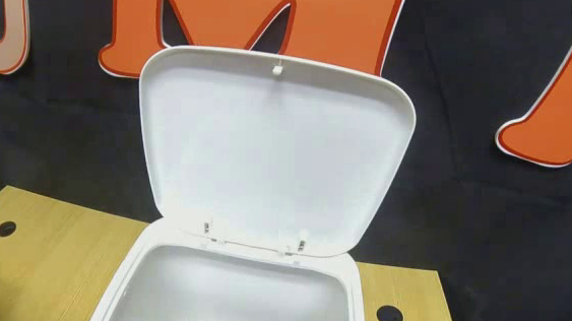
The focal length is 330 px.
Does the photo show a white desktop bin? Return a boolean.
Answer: True
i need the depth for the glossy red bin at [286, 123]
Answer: Not visible
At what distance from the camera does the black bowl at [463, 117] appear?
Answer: Not visible
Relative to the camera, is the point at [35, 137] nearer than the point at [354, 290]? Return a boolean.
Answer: False
